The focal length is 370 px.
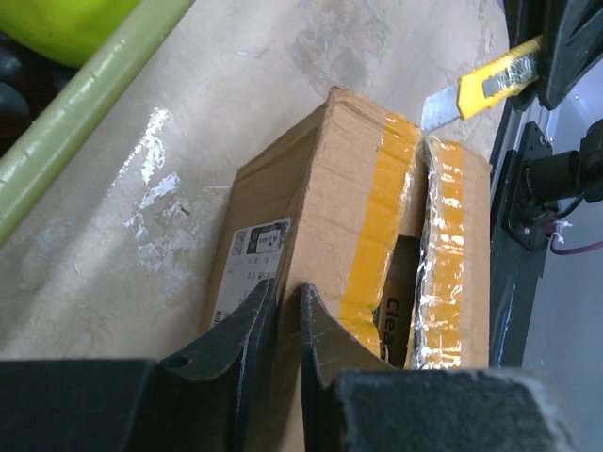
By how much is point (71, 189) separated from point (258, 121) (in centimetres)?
14.4

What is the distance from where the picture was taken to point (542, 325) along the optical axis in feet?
1.642

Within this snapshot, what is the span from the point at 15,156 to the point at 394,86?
1.276 feet

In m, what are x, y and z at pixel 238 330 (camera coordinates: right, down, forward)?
(-0.017, 0.026, 0.093)

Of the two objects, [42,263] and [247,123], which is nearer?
[42,263]

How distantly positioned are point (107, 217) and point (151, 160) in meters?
0.048

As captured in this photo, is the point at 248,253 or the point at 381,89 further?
the point at 381,89

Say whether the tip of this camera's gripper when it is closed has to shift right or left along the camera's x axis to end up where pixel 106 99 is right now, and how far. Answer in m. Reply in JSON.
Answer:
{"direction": "left", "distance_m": 0.037}

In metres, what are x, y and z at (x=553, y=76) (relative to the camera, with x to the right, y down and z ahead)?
(0.143, -0.088, 0.211)

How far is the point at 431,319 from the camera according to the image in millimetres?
170

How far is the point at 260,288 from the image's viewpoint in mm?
131

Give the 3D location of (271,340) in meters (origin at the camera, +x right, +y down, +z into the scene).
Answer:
(-0.012, 0.037, 0.121)

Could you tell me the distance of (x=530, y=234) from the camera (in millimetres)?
503

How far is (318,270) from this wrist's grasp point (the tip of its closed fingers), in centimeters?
1.5

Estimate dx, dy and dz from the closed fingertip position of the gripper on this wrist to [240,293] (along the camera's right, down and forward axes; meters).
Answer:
(-0.026, 0.009, 0.040)

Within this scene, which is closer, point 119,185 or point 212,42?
point 119,185

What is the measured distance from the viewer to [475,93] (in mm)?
203

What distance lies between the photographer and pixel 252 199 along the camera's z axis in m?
0.219

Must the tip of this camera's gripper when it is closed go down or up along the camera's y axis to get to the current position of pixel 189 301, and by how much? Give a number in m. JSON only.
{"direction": "down", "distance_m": 0.025}

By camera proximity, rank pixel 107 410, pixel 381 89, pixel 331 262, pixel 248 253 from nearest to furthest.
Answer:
1. pixel 107 410
2. pixel 331 262
3. pixel 248 253
4. pixel 381 89

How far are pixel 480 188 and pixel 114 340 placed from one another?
23.3 cm

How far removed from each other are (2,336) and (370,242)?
20.0cm

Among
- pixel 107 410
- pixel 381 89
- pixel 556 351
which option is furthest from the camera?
pixel 556 351

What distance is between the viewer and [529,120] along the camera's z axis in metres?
0.567

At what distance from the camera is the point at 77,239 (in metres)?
0.218

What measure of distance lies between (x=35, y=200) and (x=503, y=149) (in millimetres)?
569

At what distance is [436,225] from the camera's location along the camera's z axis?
0.182m
